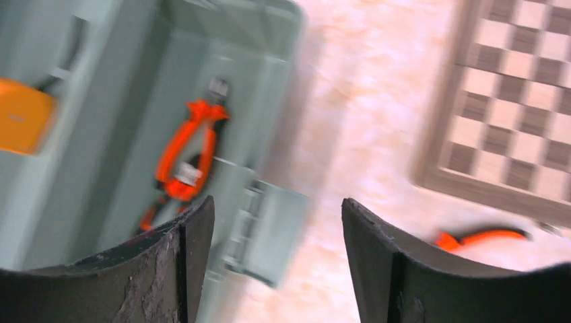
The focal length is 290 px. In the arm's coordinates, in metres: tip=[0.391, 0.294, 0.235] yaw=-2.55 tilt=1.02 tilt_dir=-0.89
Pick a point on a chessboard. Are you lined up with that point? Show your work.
Chessboard: pixel (496, 158)
Going straight down, the gripper lands at: (298, 204)
Gap right in the image ≈ 0.210 m
Gap up in the image ≈ 0.051 m
Image right, in the arm's axes = (cos(yaw), sin(yaw)) = (cos(-2.55), sin(-2.55)) = (-0.830, -0.558)
Image up, in the arm's axes = (-sin(yaw), cos(yaw)) = (0.558, -0.830)
Move = gap right * image right + gap up * image up = 0.210 * (-0.830, -0.558) + 0.051 * (0.558, -0.830) = (-0.146, -0.160) m
New position = tip + move = (0.391, 0.294) + (-0.146, -0.160) = (0.245, 0.134) m
Length of the move = sqrt((-0.146)^2 + (-0.160)^2) = 0.217 m
Lined up (within 0.02 m)? 0.217 >= 0.02, so no
